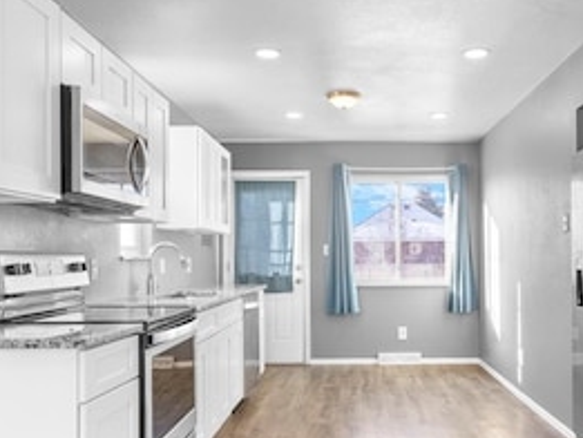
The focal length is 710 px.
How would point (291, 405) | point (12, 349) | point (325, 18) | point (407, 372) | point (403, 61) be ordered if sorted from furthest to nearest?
point (407, 372)
point (291, 405)
point (403, 61)
point (325, 18)
point (12, 349)

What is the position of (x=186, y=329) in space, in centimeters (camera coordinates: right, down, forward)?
(-49, 53, 346)

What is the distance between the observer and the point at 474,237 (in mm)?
7627

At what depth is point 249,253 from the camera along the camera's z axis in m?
7.82

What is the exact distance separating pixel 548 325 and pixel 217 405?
2.41 m

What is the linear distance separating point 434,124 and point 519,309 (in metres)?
1.99

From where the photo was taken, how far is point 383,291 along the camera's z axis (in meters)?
7.73

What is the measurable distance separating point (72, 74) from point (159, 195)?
1.39 metres

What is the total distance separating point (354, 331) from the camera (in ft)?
25.3

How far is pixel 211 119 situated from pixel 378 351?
9.99 feet

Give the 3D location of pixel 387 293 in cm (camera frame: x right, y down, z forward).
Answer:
(107, 83, 773)

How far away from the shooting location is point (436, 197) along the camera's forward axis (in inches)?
309

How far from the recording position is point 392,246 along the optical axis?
7843 mm

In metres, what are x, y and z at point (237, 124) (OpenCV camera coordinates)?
(-0.48, -0.88, 6.92)

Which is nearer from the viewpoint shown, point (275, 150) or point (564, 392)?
point (564, 392)

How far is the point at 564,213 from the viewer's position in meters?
4.62

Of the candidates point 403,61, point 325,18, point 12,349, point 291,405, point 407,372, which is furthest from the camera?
point 407,372

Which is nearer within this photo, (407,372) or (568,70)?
(568,70)

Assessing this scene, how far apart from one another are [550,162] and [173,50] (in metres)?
2.66

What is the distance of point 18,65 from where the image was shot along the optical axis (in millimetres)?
2586

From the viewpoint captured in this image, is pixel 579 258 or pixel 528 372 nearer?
pixel 579 258

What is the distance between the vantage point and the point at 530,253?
5.50 m

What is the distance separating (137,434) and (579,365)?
2.60 meters
